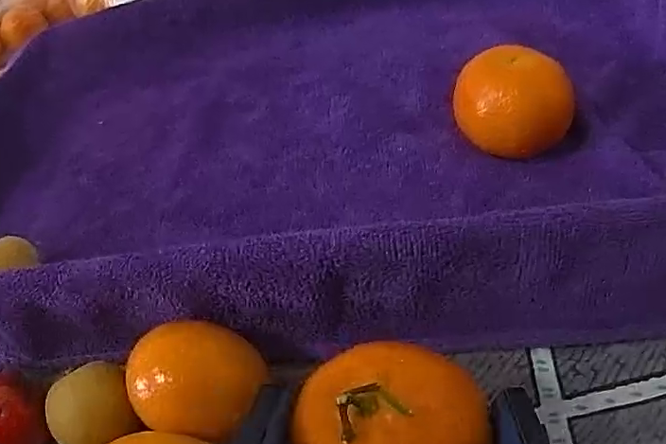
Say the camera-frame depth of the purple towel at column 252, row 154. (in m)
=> 0.212 metres.
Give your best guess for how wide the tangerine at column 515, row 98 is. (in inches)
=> Around 1.6 inches across.
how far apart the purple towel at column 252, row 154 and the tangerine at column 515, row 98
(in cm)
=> approx 9.9 centimetres
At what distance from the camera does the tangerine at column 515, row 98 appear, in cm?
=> Roughly 17.3 centimetres from the viewpoint.
